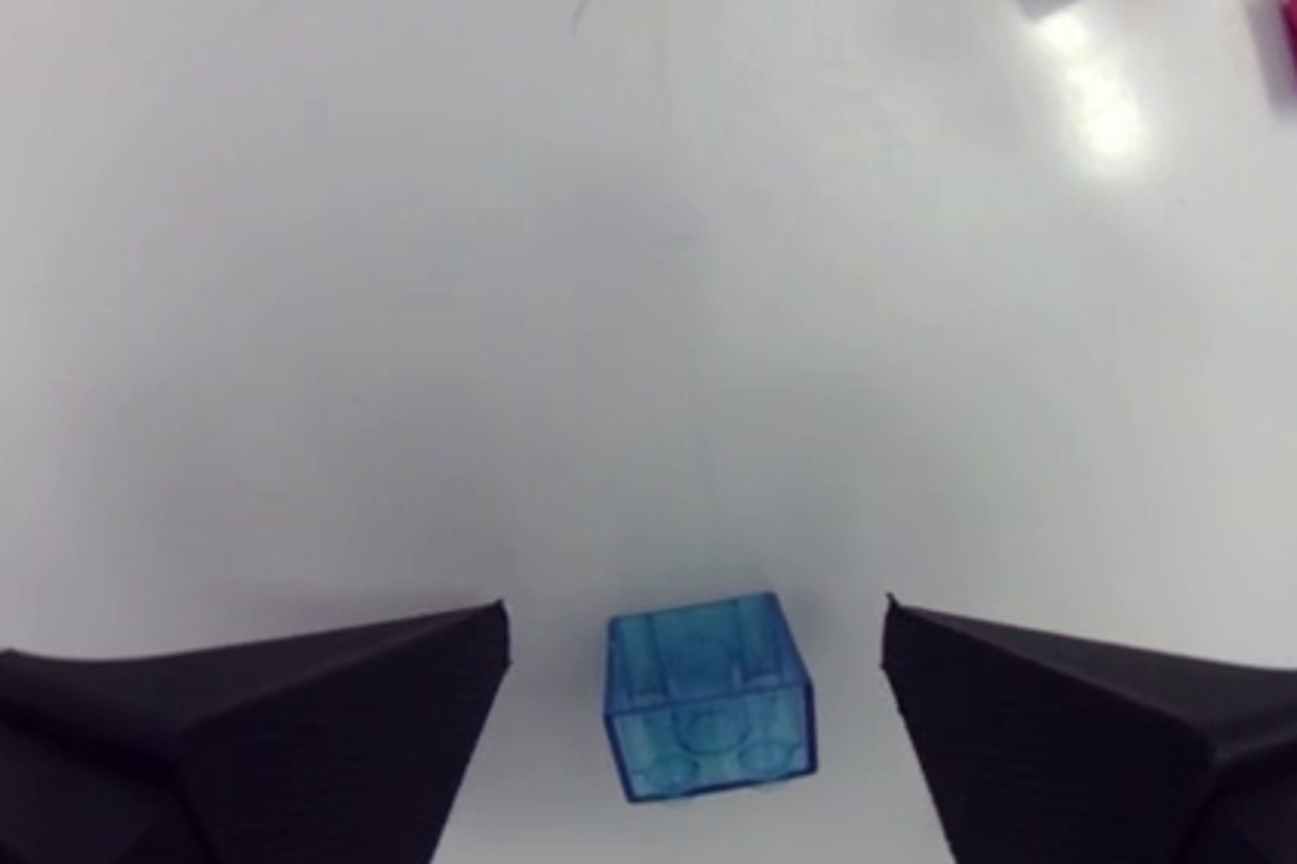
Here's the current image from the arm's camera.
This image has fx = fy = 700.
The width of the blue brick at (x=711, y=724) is 3 centimetres.
